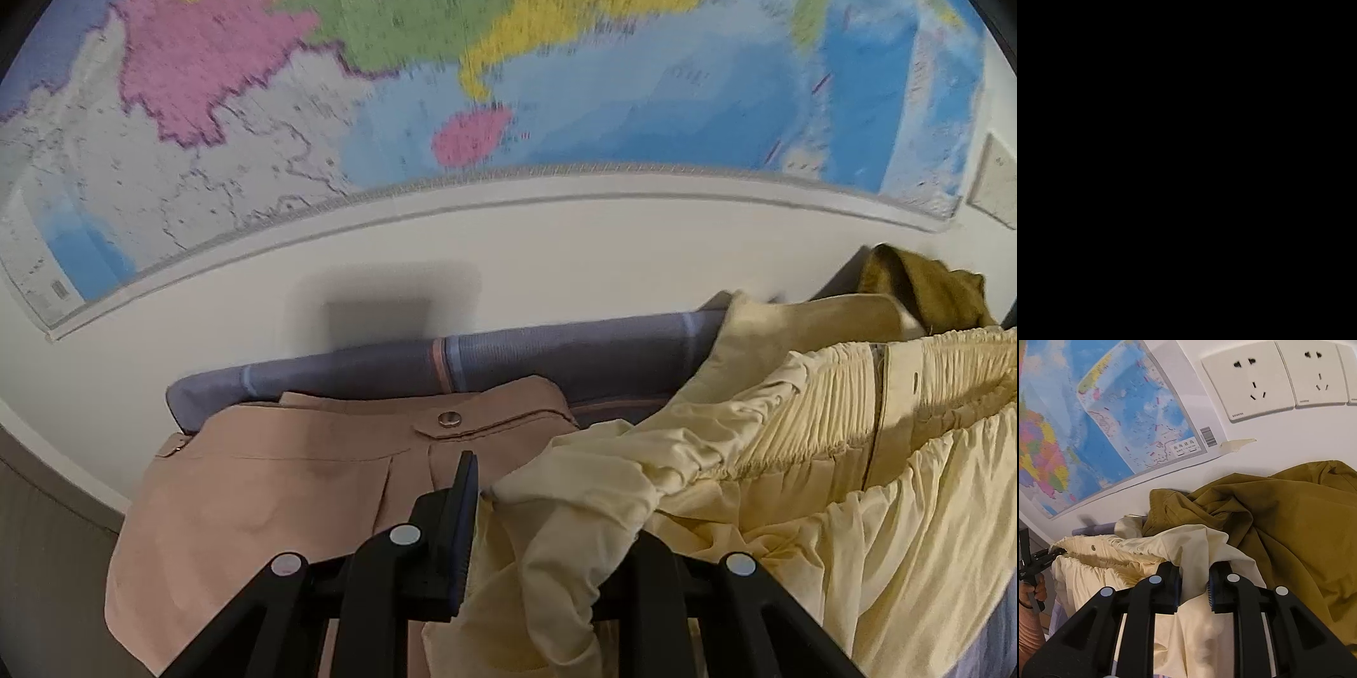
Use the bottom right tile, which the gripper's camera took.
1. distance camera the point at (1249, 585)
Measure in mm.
66 mm
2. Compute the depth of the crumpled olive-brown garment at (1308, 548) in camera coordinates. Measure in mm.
128 mm
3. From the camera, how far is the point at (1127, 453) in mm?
230 mm
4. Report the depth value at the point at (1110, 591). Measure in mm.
62 mm
